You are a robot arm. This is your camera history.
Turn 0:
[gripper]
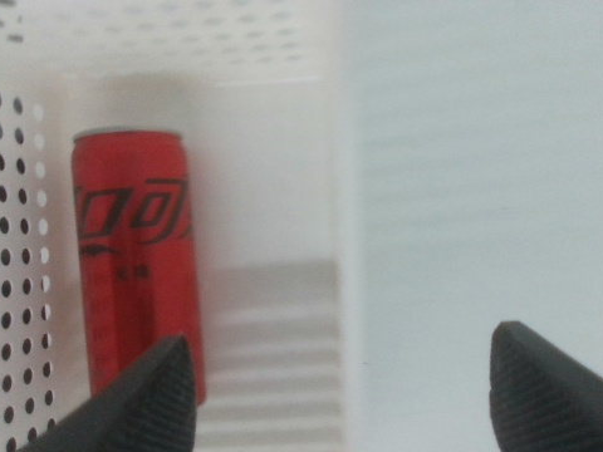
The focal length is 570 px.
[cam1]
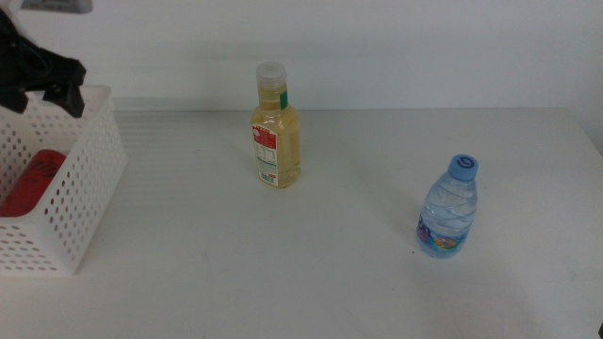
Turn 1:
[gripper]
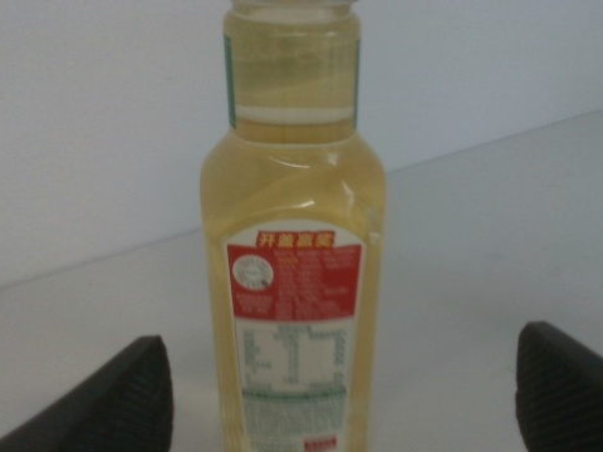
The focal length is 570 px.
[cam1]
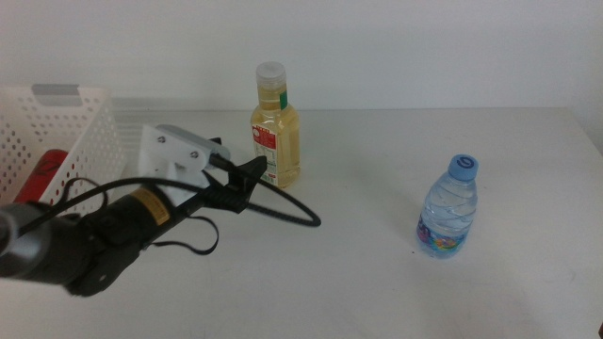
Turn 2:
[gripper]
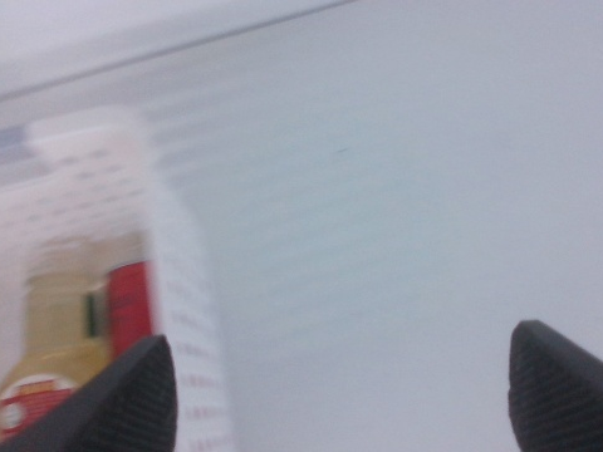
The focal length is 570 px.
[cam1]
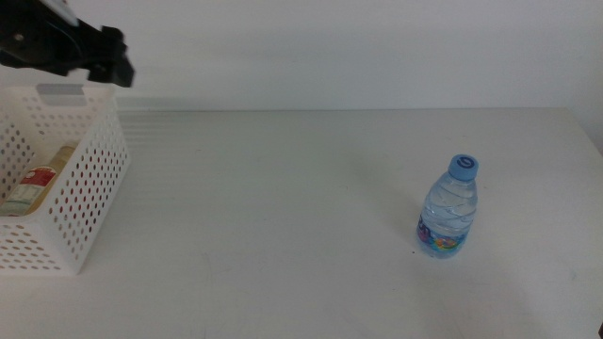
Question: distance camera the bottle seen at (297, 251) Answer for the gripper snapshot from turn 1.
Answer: 17.6 cm

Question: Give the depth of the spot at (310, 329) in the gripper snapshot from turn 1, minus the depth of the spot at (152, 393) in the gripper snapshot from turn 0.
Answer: 9.6 cm

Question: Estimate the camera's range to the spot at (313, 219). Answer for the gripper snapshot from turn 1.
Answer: 17.3 cm

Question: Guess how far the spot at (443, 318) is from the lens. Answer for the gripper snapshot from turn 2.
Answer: 36.4 cm

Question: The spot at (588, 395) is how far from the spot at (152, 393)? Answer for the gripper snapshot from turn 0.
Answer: 6.9 cm

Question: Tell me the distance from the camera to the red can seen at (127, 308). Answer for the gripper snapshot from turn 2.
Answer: 37.7 cm

